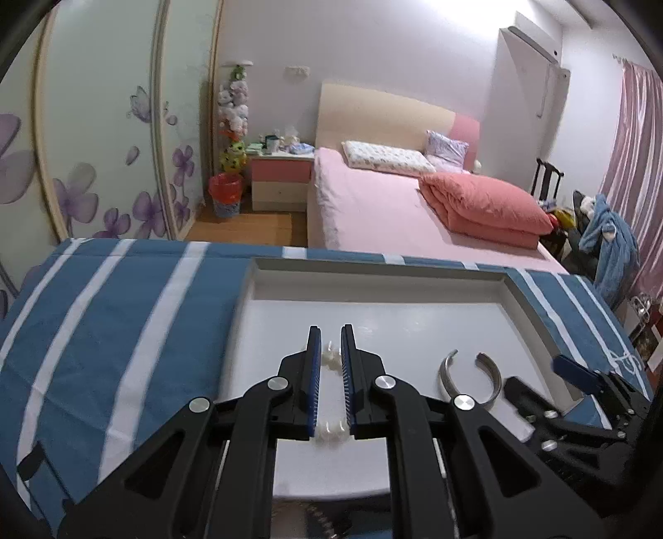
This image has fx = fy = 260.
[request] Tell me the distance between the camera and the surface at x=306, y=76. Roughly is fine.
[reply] 1561 mm
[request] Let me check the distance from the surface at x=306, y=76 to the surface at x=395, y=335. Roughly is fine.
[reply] 2061 mm
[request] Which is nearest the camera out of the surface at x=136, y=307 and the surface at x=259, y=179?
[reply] the surface at x=136, y=307
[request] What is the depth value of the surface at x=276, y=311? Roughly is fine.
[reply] 239 mm
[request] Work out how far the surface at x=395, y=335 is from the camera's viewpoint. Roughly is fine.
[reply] 234 mm
